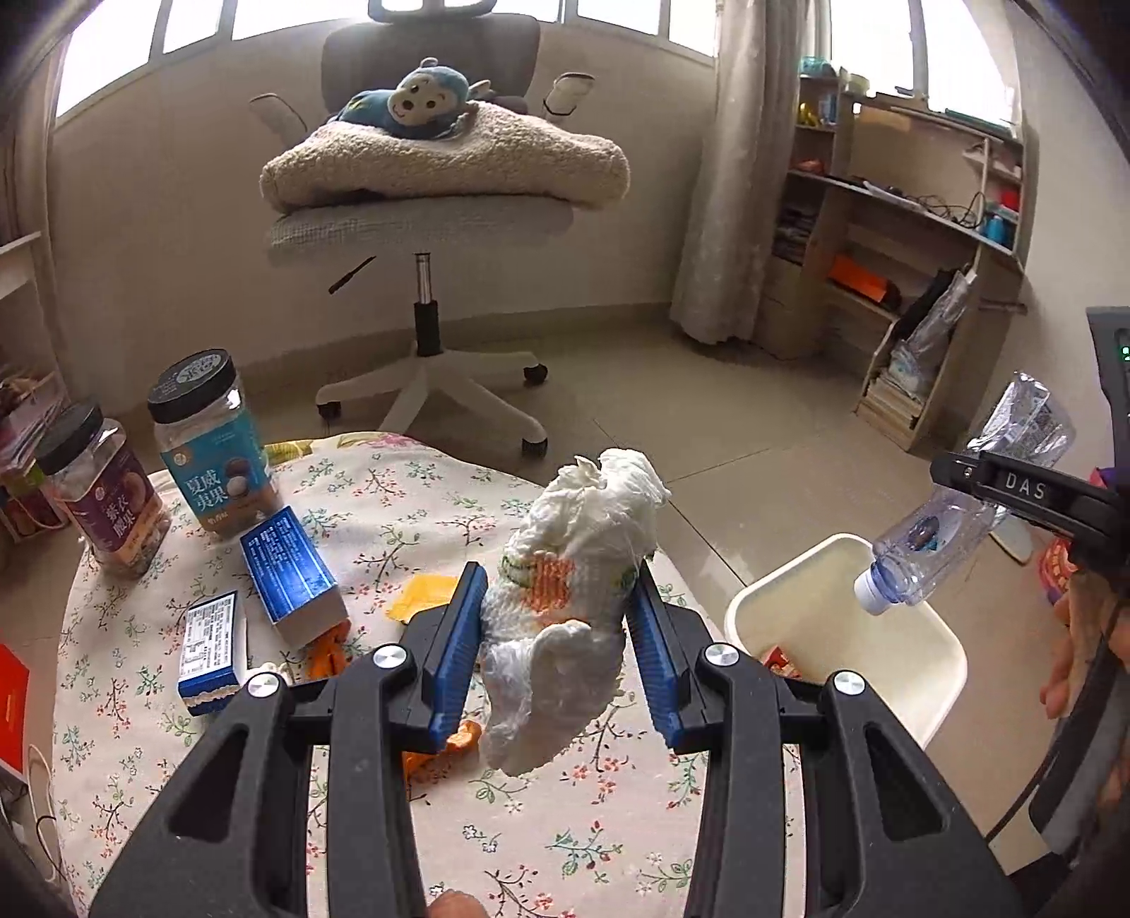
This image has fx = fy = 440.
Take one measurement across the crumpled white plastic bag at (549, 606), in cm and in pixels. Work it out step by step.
True size ≈ 3.6 cm
Opposite edges: (488, 589), (622, 627)
Size in the image = sqrt((622 - 488)^2 + (627 - 589)^2) = 139 px
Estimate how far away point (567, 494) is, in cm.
10.8
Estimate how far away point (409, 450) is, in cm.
46.1
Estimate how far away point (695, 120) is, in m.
1.090
